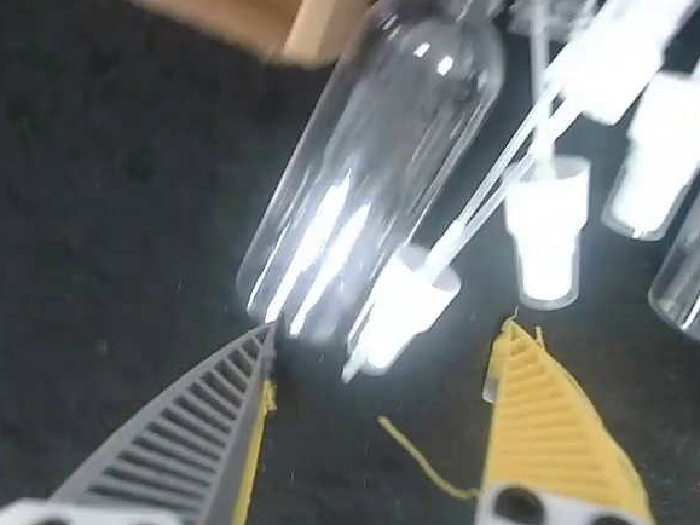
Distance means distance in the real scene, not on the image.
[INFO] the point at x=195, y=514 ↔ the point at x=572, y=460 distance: 5.9 cm
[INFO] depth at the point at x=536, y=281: 16.8 cm
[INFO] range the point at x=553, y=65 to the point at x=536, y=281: 6.2 cm
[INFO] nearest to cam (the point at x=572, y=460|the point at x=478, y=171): The point at x=572, y=460
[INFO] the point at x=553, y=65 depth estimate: 14.1 cm
